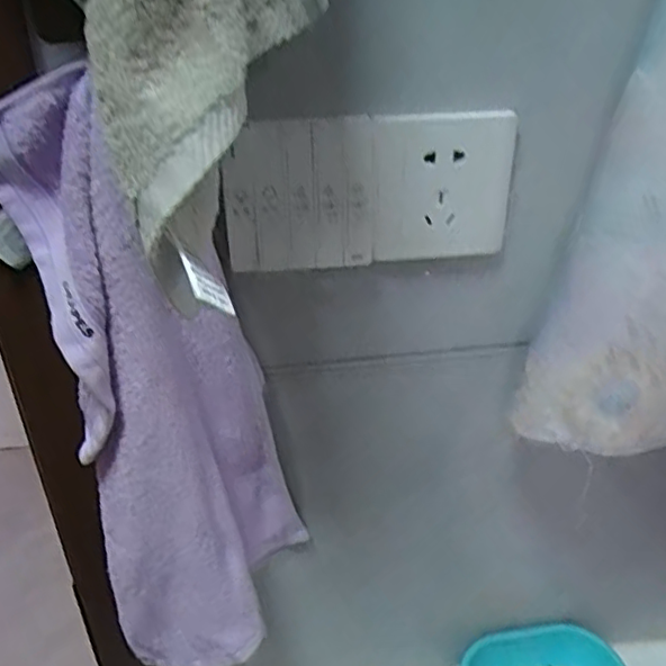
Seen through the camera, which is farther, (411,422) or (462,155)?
(411,422)

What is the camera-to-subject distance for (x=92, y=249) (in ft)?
1.141

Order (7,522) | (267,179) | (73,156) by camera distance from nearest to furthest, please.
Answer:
(73,156)
(267,179)
(7,522)

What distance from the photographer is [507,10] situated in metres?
0.390

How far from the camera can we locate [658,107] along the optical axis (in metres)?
0.352

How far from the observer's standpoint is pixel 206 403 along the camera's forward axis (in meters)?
0.435

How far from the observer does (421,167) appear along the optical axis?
398 millimetres

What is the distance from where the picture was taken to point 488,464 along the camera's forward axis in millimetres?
529

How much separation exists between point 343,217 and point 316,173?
0.031 meters

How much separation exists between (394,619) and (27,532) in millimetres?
1442

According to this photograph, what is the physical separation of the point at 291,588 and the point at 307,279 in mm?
325

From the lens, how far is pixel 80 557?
1.948 ft

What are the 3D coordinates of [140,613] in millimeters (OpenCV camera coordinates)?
(-134, 195, 478)

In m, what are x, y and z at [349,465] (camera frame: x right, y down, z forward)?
(0.012, 0.101, 0.526)

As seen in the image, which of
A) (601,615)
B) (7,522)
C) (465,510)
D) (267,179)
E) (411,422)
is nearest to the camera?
(267,179)

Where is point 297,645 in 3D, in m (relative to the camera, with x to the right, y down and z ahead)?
(-0.033, 0.293, 0.646)

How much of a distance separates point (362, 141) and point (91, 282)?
0.164m

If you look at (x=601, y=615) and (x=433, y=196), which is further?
(x=601, y=615)

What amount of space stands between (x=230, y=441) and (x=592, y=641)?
1.340 feet

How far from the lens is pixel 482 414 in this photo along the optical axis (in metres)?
0.499

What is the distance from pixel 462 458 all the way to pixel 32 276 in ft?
1.066

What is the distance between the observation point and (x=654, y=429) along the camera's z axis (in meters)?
0.423

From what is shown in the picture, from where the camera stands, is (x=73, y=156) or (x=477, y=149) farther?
(x=477, y=149)
